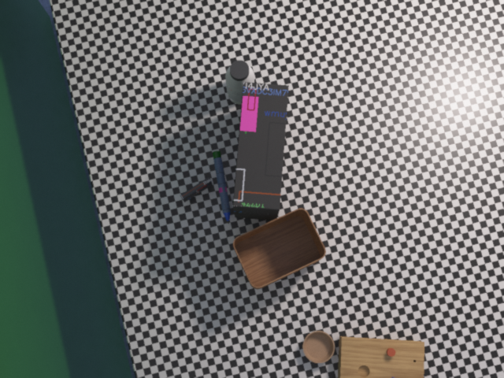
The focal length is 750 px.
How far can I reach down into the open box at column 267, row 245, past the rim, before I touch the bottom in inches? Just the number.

3

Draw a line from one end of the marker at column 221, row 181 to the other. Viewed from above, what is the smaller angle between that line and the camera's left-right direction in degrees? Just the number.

80

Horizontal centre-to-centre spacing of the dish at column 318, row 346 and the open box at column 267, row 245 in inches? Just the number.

6

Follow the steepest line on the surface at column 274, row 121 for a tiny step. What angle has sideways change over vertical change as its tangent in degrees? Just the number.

90

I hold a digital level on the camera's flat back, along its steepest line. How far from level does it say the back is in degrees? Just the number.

9

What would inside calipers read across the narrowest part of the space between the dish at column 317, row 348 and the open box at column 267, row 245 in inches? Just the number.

4

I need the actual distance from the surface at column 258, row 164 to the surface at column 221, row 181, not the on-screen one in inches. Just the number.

6

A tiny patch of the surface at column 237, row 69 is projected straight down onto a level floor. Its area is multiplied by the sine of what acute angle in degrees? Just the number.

90

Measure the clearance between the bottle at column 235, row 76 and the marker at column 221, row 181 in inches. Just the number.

3

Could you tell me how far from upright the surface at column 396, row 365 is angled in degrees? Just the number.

90

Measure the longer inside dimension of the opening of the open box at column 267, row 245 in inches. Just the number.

5

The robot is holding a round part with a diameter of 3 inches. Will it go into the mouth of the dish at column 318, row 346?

no

